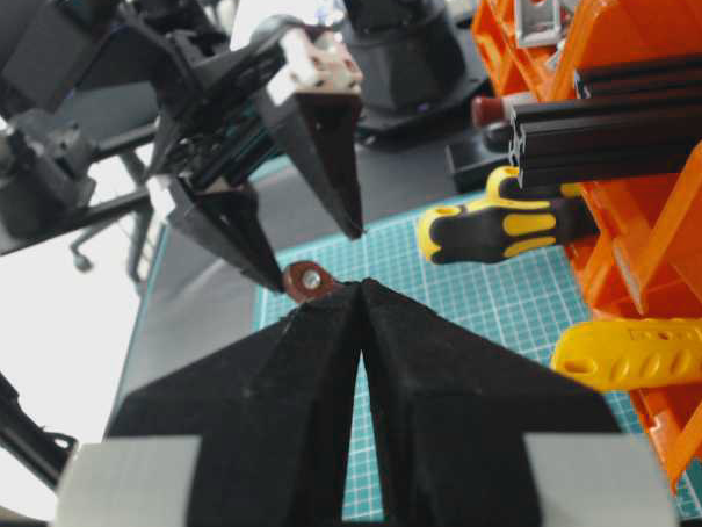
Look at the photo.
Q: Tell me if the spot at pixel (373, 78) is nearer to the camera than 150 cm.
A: Yes
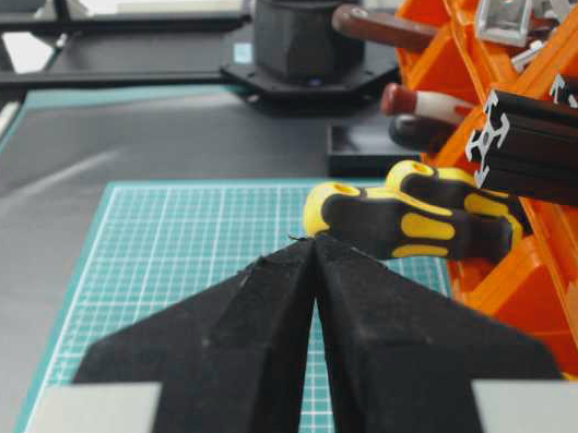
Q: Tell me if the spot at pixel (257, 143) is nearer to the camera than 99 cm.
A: Yes
